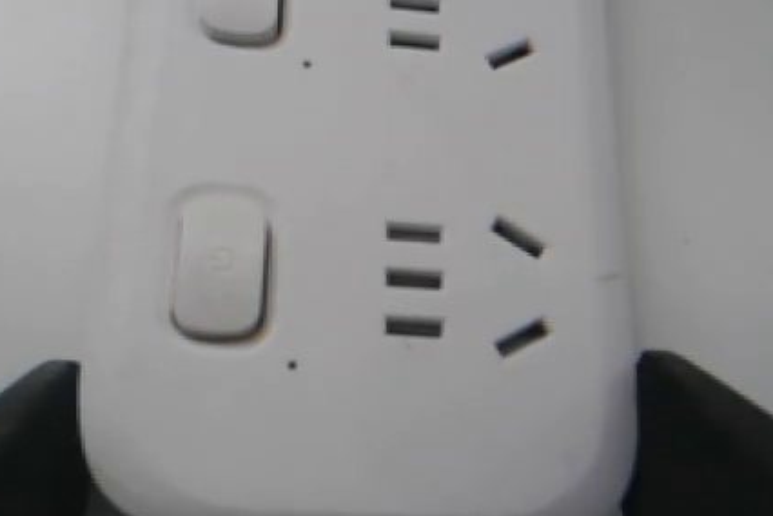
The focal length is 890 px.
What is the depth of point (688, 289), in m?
0.154
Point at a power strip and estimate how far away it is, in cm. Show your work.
Pixel: (362, 337)
Opposite edges: (111, 187), (616, 187)
Apparent span = 616 − 111 = 505 px
Physical span ≈ 7.0 cm
Distance from the camera = focal length × physical span ÷ apparent span = 890 × 7.0 ÷ 505 = 12.3 cm
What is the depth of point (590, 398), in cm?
11.5
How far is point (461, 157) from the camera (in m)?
0.123
